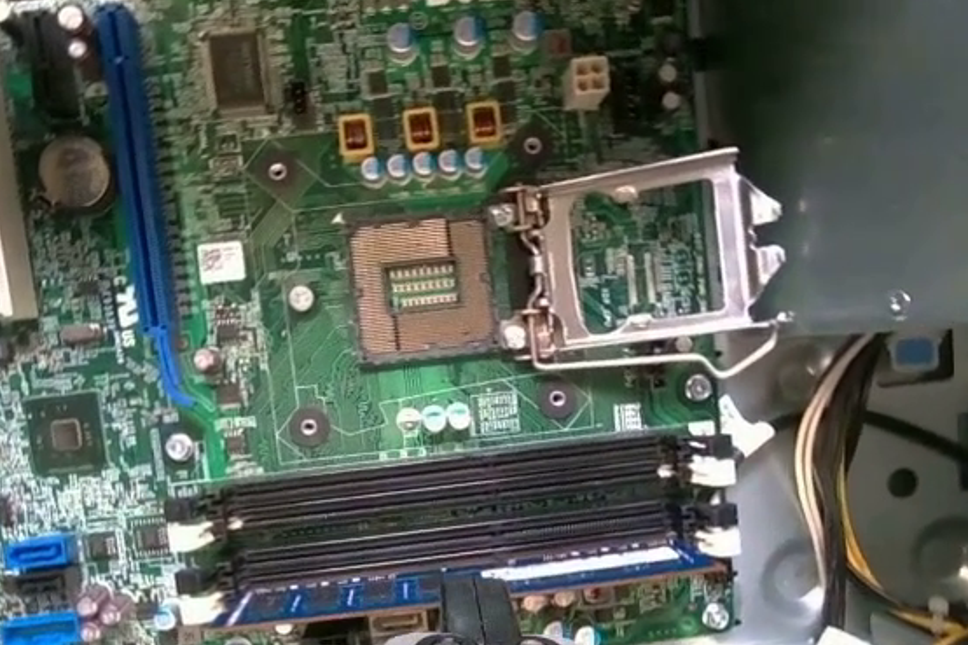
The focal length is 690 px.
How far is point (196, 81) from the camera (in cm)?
19.6
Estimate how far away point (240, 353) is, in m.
0.203
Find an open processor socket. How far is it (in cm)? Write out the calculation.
Position in the image: (418, 287)
Opposite edges: (415, 220), (428, 357)
Span in the image = sqrt((428 - 415)^2 + (357 - 220)^2) = 138 px
True span ≈ 4.0 cm
Distance = focal length * true span / span in the image = 690 * 4.0 / 138 = 20.0 cm
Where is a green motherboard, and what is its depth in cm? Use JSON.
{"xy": [299, 371], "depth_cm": 20.4}
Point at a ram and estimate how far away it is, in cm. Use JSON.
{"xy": [334, 603], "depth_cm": 19.0}
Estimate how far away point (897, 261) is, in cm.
14.2
